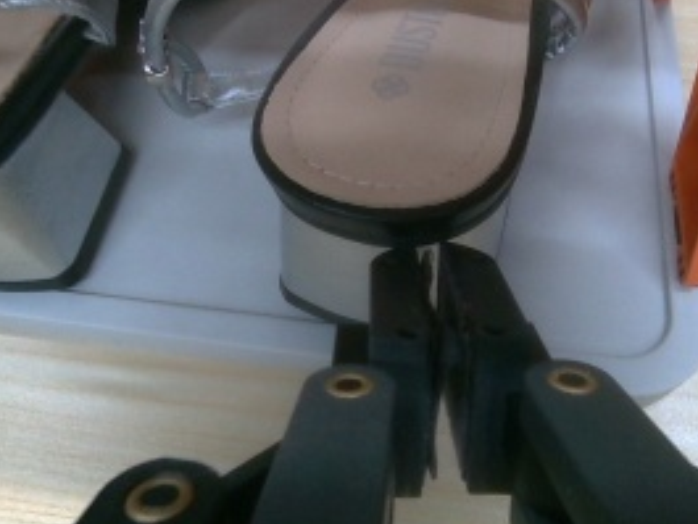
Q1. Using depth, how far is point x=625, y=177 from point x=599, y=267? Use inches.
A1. 1.2

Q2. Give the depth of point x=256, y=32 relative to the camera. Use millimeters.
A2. 201

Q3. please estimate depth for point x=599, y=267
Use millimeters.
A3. 146

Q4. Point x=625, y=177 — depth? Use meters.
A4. 0.157

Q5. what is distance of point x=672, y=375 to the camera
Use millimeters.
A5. 131

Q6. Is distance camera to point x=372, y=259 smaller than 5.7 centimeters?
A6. No

